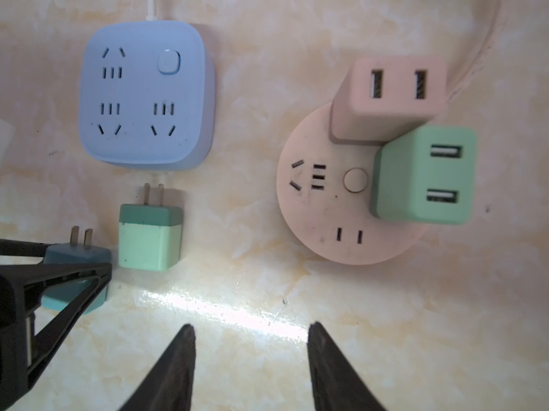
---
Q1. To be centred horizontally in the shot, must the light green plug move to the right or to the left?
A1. Right.

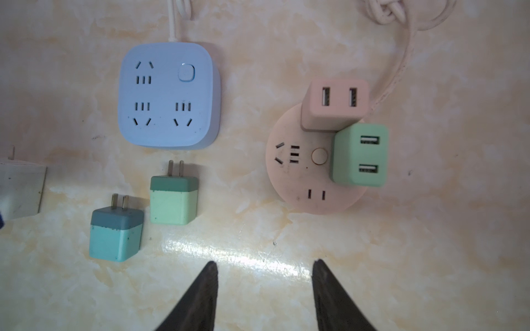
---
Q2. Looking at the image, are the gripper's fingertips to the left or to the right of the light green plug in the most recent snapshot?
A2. Left.

